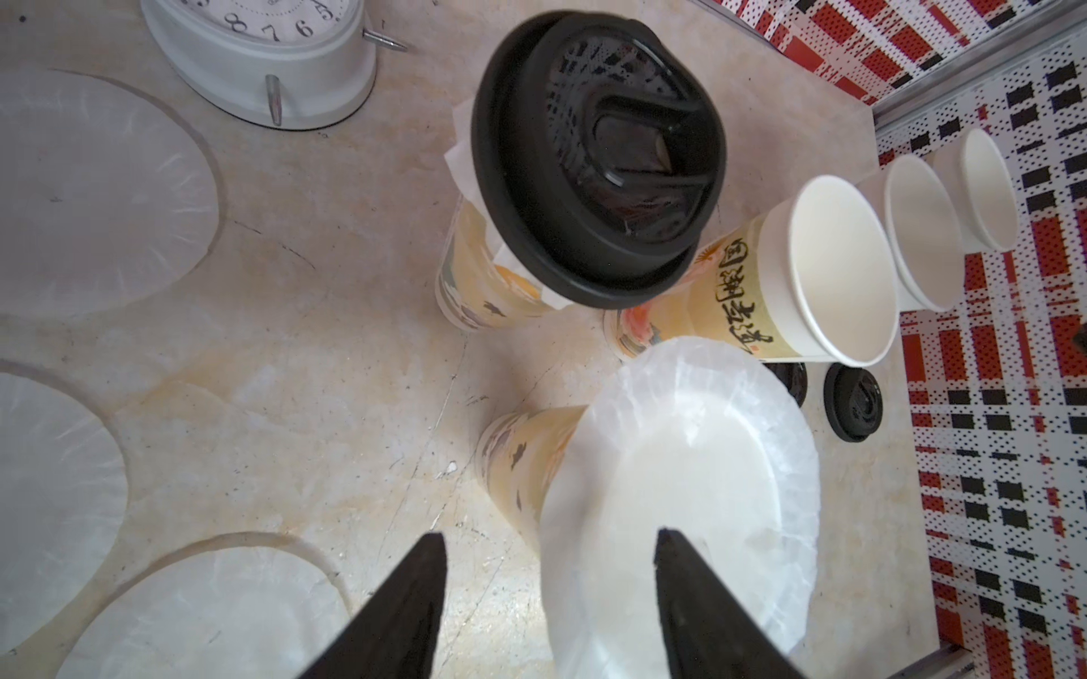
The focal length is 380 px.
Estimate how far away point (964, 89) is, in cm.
55.2
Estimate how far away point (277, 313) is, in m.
0.22
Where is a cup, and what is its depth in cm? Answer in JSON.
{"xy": [903, 192], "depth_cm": 23.4}
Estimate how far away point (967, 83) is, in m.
0.55
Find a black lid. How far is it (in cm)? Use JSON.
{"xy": [598, 135], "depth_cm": 11.1}
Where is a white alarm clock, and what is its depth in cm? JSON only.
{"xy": [281, 60], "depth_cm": 20.0}
